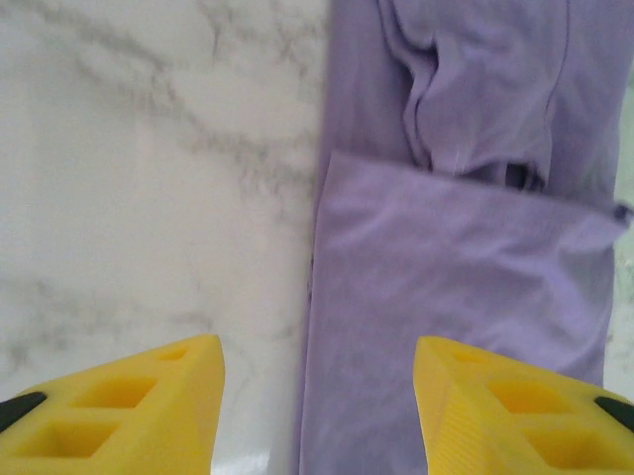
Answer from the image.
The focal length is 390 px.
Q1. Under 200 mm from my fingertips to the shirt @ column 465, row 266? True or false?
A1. true

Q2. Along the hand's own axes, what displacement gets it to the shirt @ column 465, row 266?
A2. 79 mm right, 46 mm down, 109 mm forward

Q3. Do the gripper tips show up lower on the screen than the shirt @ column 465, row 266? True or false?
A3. true

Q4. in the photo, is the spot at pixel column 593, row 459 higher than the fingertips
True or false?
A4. false

